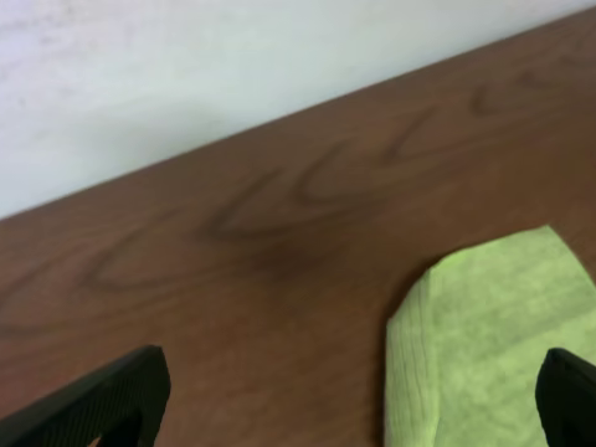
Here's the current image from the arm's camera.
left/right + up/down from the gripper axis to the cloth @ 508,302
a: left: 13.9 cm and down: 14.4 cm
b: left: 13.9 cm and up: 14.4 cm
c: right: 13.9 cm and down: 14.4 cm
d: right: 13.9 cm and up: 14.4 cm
c: right: 13.9 cm and down: 14.4 cm
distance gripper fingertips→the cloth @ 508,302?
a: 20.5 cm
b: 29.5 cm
b: 29.5 cm
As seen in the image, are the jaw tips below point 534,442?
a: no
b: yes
a: no
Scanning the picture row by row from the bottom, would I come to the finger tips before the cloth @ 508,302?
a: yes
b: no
a: yes
